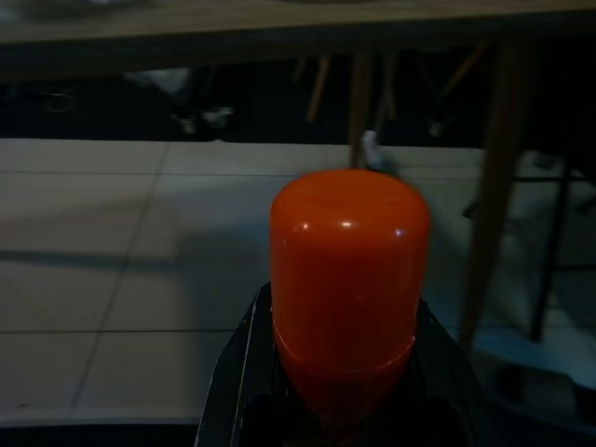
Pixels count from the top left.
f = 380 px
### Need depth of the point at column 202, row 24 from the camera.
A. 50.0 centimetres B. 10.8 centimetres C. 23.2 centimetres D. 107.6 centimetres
C. 23.2 centimetres

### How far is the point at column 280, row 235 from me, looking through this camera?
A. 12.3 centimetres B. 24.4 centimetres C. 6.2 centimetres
C. 6.2 centimetres

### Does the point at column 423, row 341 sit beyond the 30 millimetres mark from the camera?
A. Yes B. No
A. Yes

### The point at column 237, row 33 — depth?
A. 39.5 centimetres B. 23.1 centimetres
B. 23.1 centimetres

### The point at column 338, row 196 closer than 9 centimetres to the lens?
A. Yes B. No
A. Yes

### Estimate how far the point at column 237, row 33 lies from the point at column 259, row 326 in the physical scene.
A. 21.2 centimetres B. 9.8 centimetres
A. 21.2 centimetres

